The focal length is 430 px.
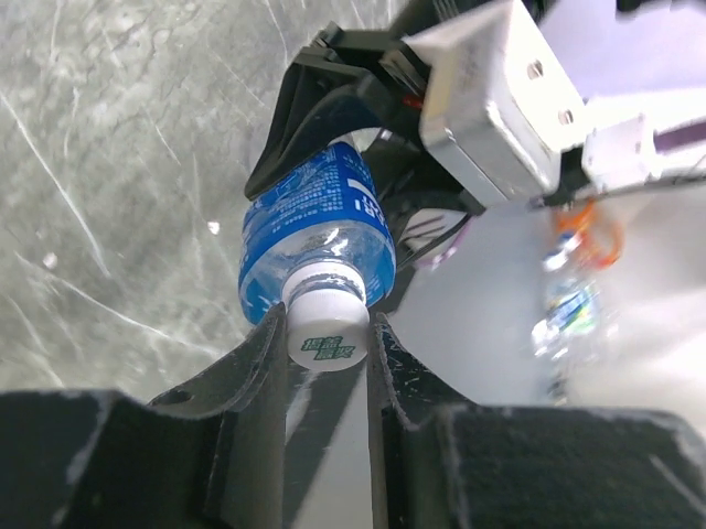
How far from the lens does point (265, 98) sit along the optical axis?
369 millimetres

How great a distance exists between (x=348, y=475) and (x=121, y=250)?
0.265m

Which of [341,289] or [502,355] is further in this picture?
[502,355]

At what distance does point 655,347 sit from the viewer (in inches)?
31.08

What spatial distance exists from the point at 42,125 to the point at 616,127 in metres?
0.295

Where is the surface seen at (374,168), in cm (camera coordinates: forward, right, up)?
(24.5, 1.3, 5.6)

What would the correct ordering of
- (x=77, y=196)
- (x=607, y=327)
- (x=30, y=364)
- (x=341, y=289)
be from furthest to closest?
1. (x=607, y=327)
2. (x=77, y=196)
3. (x=30, y=364)
4. (x=341, y=289)

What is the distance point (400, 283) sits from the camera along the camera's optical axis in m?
0.460

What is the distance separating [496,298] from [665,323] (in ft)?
1.402

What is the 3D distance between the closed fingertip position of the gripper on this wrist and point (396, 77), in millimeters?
95

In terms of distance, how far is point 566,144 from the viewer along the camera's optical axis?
0.128 meters

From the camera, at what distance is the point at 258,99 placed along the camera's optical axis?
1.194 ft

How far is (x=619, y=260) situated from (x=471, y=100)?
0.878 metres

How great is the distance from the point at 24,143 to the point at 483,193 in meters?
0.260

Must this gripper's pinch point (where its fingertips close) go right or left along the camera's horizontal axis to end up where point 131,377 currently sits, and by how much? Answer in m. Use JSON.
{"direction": "left", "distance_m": 0.134}

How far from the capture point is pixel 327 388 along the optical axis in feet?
1.229

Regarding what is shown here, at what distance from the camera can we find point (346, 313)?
0.139 metres

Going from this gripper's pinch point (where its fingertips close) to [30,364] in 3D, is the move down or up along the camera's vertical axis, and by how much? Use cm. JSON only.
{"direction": "down", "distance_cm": 3.6}

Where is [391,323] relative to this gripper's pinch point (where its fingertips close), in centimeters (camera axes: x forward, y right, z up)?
(29.2, 4.6, -4.0)

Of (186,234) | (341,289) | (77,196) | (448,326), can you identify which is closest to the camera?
(341,289)

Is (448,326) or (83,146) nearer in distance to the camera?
(83,146)

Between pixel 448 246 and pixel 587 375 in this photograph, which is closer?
pixel 448 246

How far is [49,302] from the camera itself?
0.246 meters

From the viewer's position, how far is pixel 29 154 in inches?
9.74

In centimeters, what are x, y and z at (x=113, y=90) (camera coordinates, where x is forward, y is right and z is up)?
(28.3, -15.8, 11.7)

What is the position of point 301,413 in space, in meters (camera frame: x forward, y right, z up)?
(0.353, -0.041, -0.120)

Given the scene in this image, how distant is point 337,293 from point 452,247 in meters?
0.407
